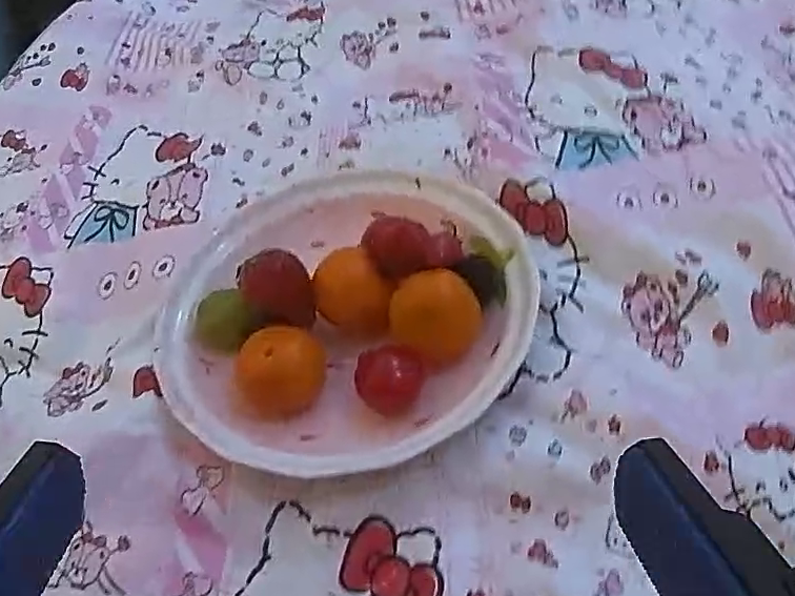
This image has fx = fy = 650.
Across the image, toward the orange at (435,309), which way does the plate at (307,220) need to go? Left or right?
right
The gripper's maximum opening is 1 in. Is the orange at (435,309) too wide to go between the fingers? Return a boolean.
true
